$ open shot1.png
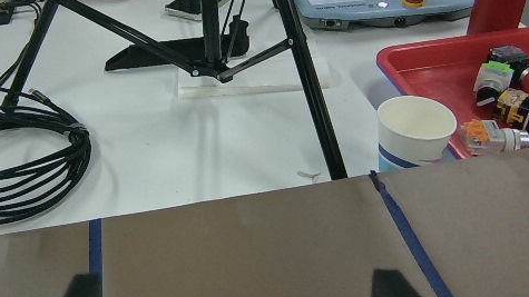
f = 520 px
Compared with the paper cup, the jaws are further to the left in the image.
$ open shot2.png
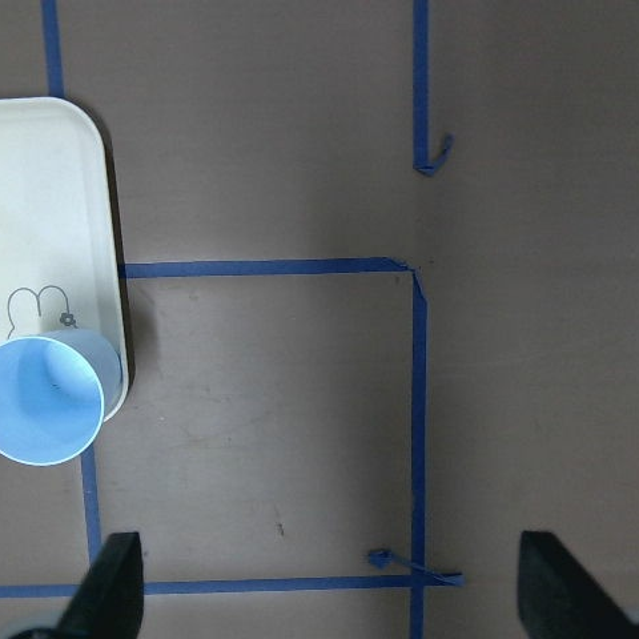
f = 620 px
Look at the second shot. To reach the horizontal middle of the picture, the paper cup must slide right.
